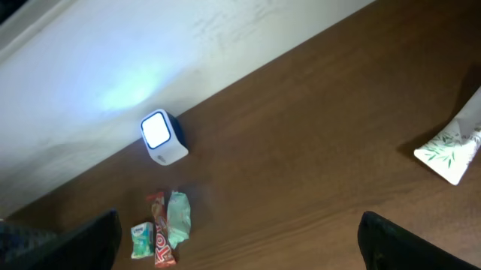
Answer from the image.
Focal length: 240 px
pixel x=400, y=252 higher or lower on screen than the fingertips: Lower
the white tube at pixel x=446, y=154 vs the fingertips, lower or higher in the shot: Higher
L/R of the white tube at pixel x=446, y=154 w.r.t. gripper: Right
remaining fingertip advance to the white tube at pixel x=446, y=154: 27 cm
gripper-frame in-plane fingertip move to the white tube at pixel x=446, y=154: 33 cm to the right and 12 cm down
